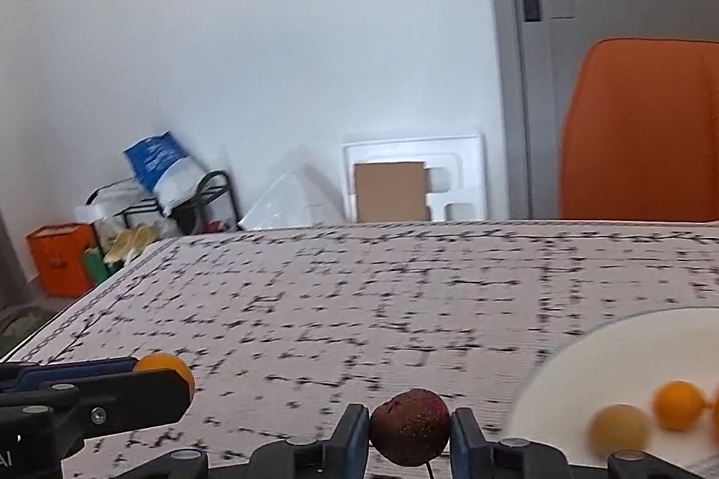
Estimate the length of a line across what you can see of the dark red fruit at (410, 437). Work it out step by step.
Physical size ≈ 1.9 cm
Endpoints: (410, 391), (410, 466)
Size in pixels = 466 - 391 = 75 px
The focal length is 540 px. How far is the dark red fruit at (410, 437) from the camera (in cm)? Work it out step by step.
Distance from the camera = focal length × physical size / size in pixels = 540 × 1.9 / 75 = 13.7 cm
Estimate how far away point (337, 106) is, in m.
1.691
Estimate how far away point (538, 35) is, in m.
1.431
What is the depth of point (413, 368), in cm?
30.5
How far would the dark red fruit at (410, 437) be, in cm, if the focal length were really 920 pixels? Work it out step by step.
Distance from the camera = focal length × physical size / size in pixels = 920 × 1.9 / 75 = 23.3 cm
